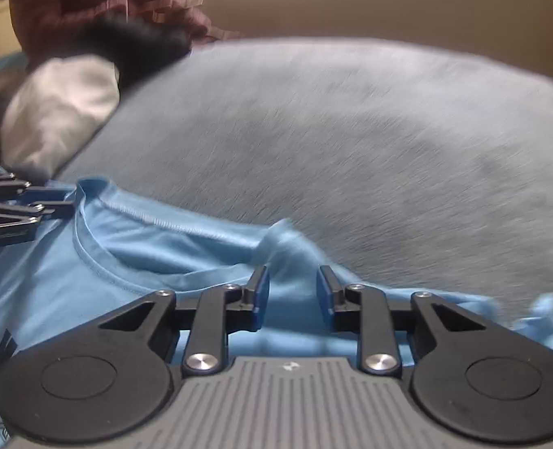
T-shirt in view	Yes.
